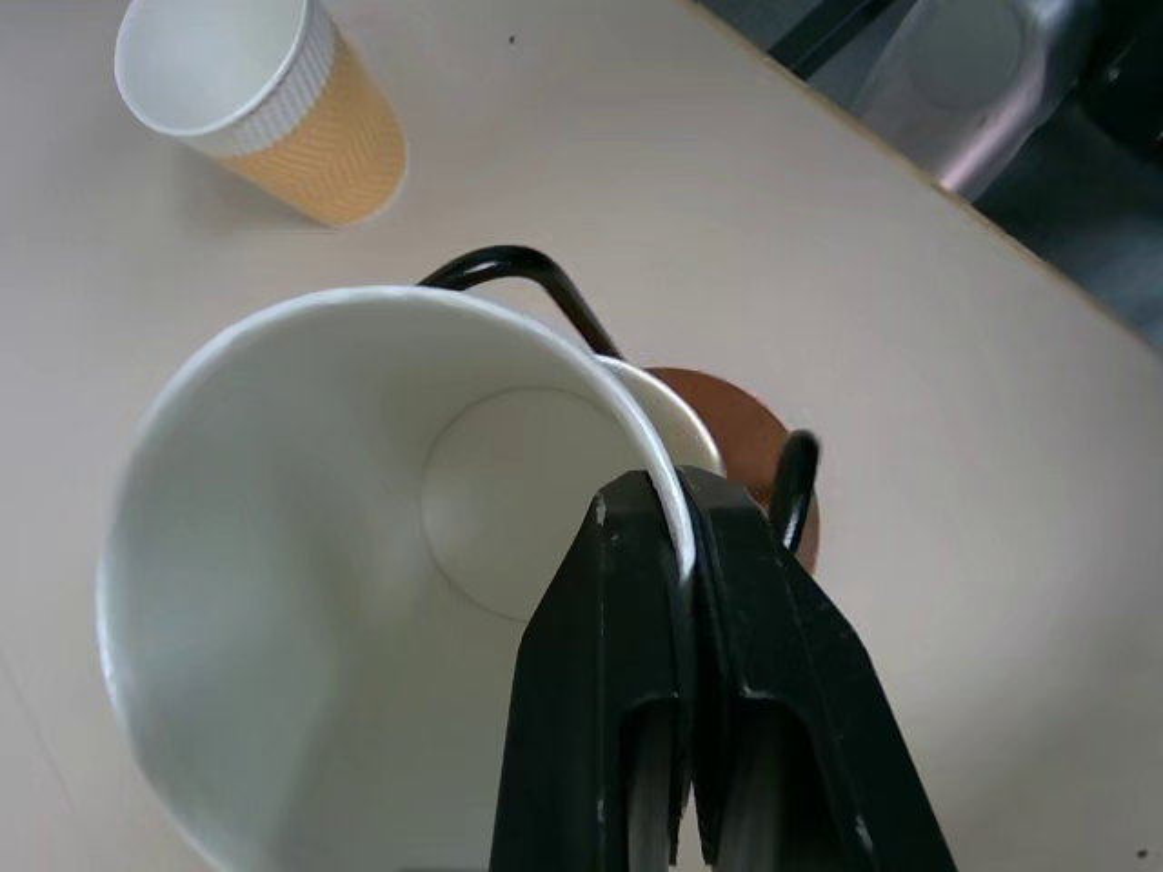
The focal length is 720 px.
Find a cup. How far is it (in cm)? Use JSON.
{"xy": [360, 480], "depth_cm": 13.7}
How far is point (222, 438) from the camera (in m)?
0.095
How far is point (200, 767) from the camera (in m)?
0.089
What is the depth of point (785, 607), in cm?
6.6
